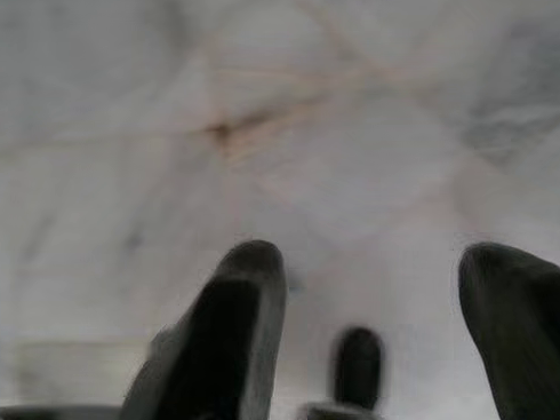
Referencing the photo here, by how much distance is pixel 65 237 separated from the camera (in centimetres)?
80.3

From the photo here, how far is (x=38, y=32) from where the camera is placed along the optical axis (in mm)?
855

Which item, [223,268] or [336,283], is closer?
[223,268]

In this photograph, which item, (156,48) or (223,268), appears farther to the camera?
(156,48)

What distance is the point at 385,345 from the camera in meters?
0.620

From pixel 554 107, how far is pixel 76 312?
79.7cm

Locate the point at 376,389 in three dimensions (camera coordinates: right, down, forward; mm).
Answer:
(130, 242, 610)

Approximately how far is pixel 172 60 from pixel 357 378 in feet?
1.924

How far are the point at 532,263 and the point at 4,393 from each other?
92.5 centimetres

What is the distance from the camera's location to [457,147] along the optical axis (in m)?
0.634

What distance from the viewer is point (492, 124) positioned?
2.070 ft

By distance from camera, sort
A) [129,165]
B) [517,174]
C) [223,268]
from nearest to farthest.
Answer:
[223,268] → [517,174] → [129,165]

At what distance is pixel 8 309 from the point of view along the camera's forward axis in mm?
813

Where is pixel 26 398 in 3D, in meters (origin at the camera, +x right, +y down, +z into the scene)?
(-0.419, 0.313, 0.782)

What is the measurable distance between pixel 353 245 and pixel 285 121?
21.5 cm

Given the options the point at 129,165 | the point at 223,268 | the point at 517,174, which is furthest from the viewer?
the point at 129,165

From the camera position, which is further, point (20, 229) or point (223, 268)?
point (20, 229)

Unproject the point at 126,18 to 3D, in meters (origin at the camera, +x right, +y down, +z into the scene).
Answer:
(-0.264, -0.328, 0.827)

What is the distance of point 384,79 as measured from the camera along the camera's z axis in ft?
2.232

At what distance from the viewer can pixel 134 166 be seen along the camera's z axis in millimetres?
788

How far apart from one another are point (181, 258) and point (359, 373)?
0.318m

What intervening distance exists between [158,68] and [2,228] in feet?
1.274

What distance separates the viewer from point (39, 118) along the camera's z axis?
0.839 metres
